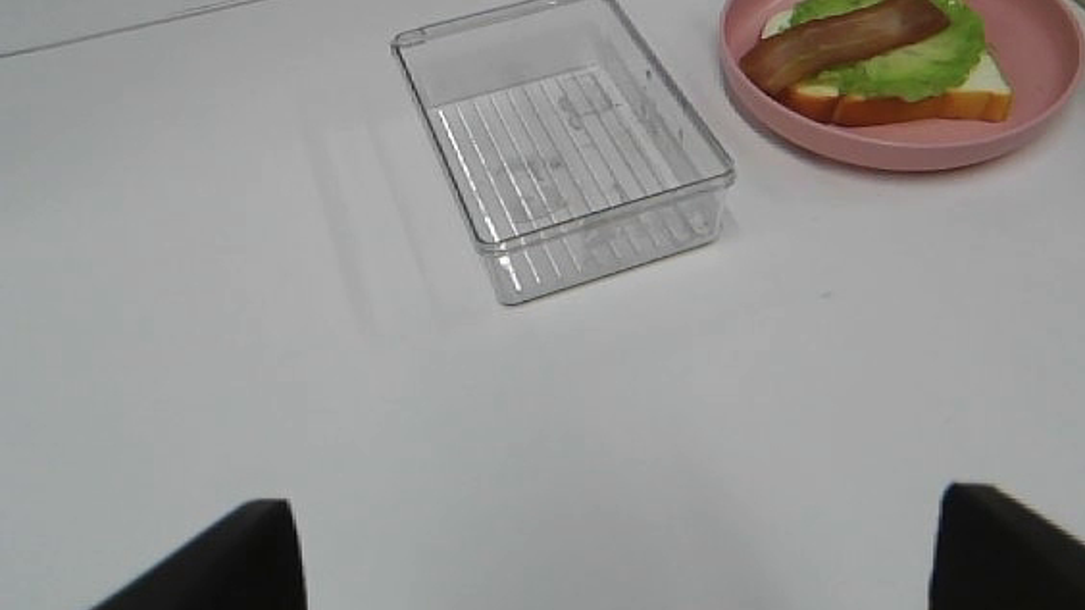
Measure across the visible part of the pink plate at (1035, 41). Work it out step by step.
Physical size ≈ 20.4 cm
Opposite edges: (722, 46), (1081, 63)
Size in pixels = √((1081 - 722)² + (63 - 46)²) = 359 px
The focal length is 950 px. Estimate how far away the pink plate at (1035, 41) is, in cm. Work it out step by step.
Depth = focal length · physical size / size in pixels = 950 · 20.4 / 359 = 54.0 cm
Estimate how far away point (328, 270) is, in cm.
49.6
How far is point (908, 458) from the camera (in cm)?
41.1
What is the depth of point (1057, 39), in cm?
56.7
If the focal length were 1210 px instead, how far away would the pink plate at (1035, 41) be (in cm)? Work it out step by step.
Depth = focal length · physical size / size in pixels = 1210 · 20.4 / 359 = 68.8 cm
